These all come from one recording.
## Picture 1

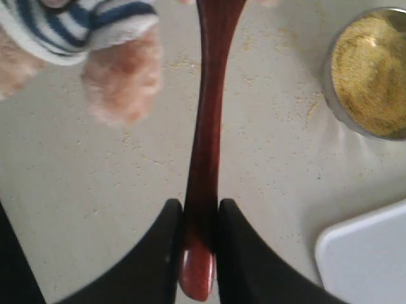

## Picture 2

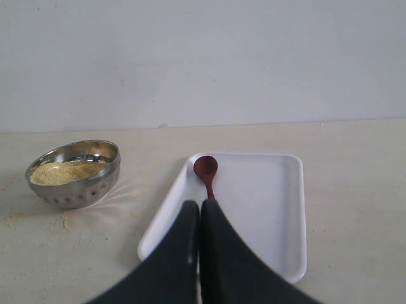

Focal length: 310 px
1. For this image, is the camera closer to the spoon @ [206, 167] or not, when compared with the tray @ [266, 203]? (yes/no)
No
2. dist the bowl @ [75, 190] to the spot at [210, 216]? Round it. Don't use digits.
Thirty-nine centimetres
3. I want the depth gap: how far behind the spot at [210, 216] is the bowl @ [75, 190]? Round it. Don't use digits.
Thirty-four centimetres
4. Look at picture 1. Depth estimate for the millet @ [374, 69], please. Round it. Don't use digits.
Thirty-five centimetres
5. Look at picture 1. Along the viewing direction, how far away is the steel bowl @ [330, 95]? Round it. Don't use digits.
Thirty-three centimetres
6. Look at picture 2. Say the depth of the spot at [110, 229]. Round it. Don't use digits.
Forty-four centimetres
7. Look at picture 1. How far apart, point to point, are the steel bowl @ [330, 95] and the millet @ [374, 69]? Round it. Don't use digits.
Seven centimetres
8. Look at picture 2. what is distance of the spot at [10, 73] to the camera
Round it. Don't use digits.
Seventy-three centimetres
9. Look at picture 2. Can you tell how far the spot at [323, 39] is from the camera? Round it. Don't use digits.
Fifty-eight centimetres
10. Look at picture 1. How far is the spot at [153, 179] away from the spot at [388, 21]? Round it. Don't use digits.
Thirty-one centimetres
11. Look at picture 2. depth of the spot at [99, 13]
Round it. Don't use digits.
Sixty-three centimetres
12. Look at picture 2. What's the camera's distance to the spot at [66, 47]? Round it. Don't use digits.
Sixty-eight centimetres
